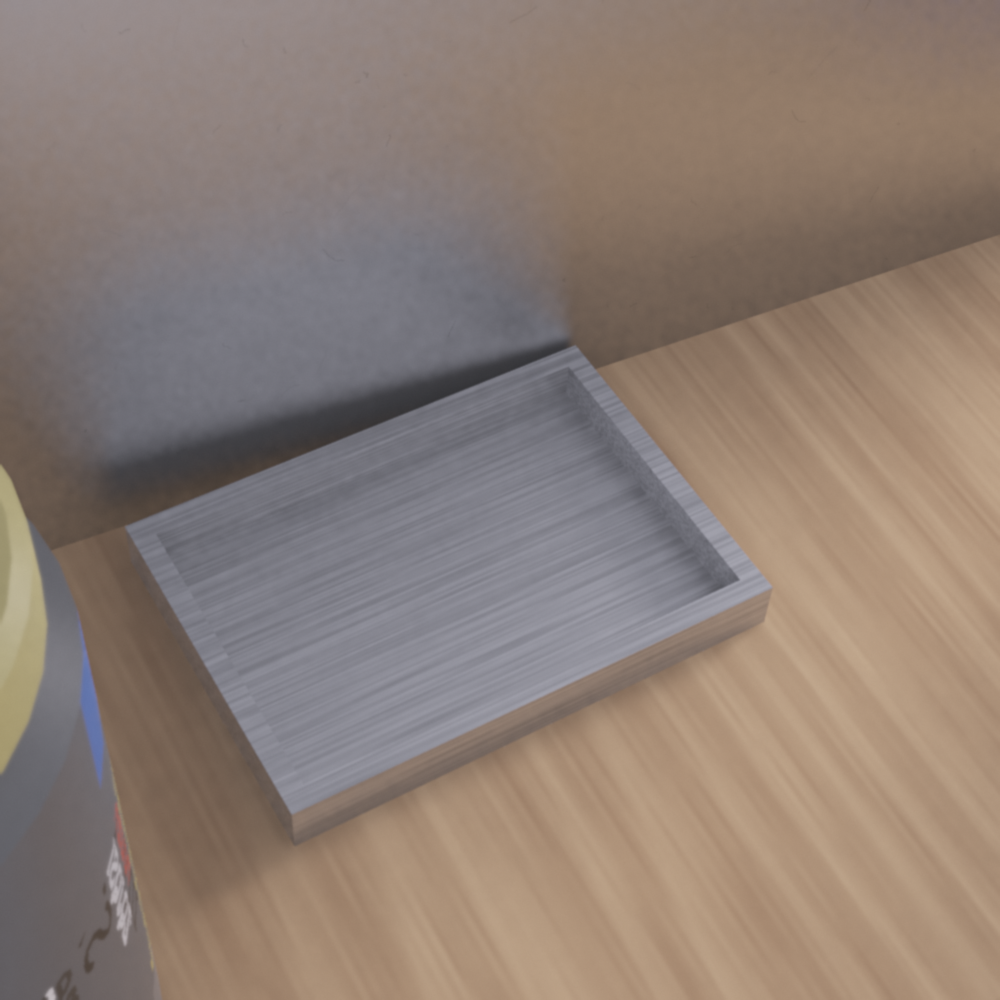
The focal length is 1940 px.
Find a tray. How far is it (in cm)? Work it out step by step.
Pixel: (441, 587)
Endpoints: (204, 689), (672, 464)
Span in the image = √((672 - 204)² + (689 - 464)²) = 519 px
Real span ≈ 10.2 cm
Distance from the camera = focal length × real span / span in the image = 1940 × 10.2 / 519 = 38.1 cm
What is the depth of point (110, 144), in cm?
31.0
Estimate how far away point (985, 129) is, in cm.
41.2
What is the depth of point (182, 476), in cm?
37.8
